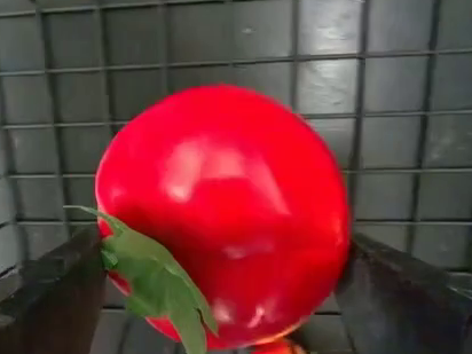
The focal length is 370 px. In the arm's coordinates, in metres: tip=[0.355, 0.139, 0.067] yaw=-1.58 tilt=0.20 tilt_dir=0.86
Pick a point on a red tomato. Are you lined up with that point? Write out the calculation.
Red tomato: pixel (222, 213)
Where the gripper would land: (219, 241)
Offset right in the image ≈ 0.003 m
Offset up in the image ≈ 0.018 m
Image right, in the arm's axes = (cos(yaw), sin(yaw)) = (cos(-1.58), sin(-1.58)) = (-0.009, -1.000)
Image up, in the arm's axes = (-sin(yaw), cos(yaw)) = (1.000, -0.009)
Move = offset right × image right + offset up × image up = 0.003 × (-0.009, -1.000) + 0.018 × (1.000, -0.009) = (0.018, -0.003) m
New position = tip + move = (0.355, 0.139) + (0.018, -0.003) = (0.373, 0.136) m
Distance to move = √(0.018² + (-0.003)²) = 0.018 m
Lined up (within 0.02 m)? 0.018 < 0.02, so yes
